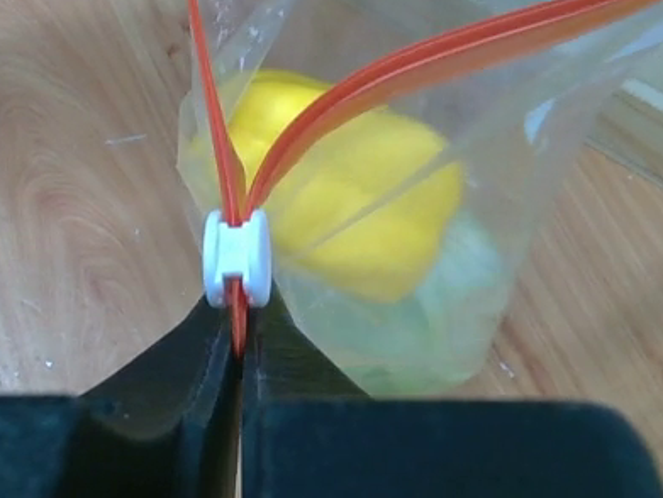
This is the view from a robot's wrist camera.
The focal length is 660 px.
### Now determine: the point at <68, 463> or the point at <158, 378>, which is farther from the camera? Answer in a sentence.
The point at <158, 378> is more distant.

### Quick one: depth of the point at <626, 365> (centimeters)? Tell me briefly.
38.1 centimetres, roughly.

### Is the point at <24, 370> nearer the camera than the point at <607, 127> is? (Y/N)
Y

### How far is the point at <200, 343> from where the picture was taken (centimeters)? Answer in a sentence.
The camera is 9.9 centimetres from the point at <200, 343>.

